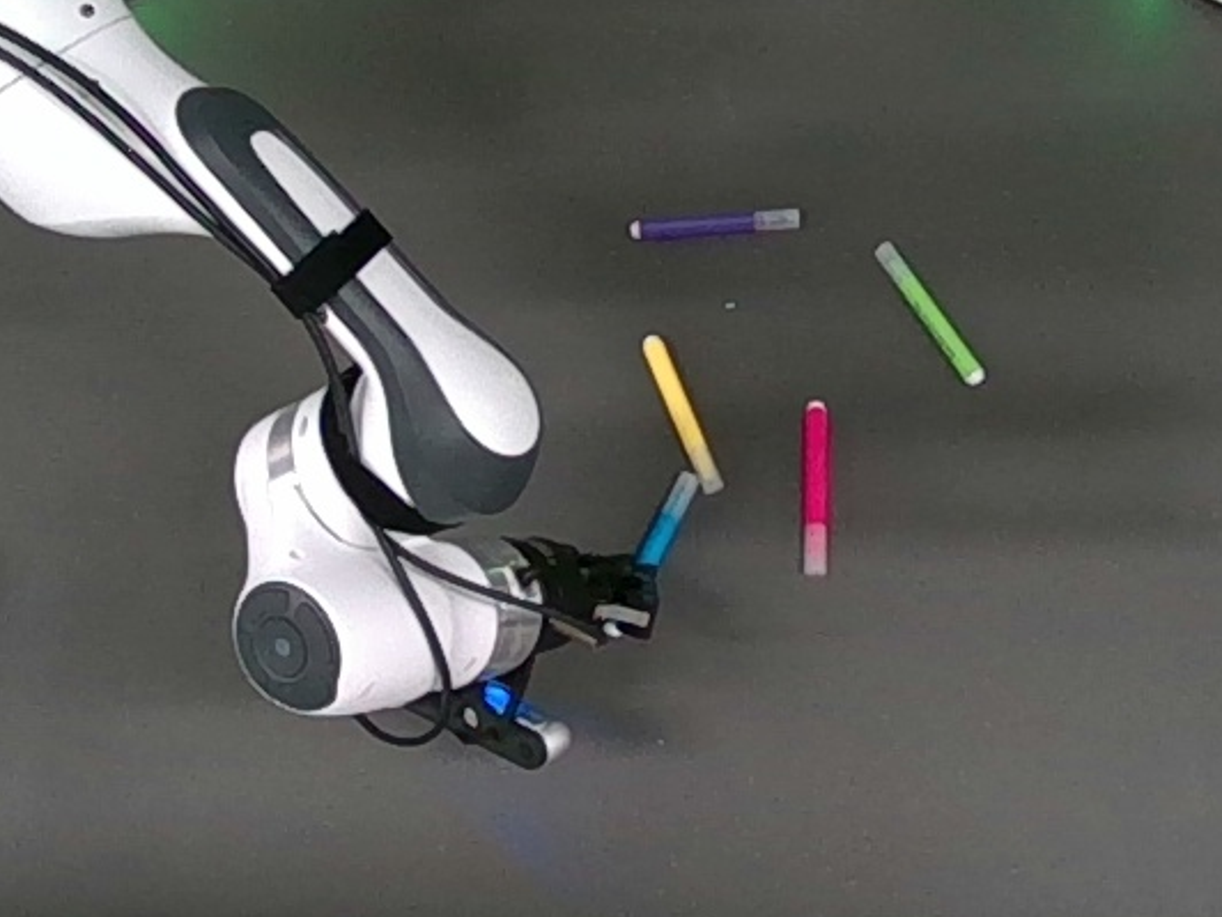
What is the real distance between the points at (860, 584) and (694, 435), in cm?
16.4
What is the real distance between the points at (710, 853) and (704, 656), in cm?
13.6
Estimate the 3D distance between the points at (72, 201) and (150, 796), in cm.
48.3
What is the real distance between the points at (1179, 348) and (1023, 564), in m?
0.21
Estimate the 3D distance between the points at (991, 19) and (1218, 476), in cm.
42.4
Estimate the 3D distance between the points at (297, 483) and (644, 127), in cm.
54.1
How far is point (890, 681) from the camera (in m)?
1.05
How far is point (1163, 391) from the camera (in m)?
1.11
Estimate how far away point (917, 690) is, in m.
1.04
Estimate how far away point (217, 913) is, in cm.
101.4
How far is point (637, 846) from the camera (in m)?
1.02
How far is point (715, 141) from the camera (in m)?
1.20
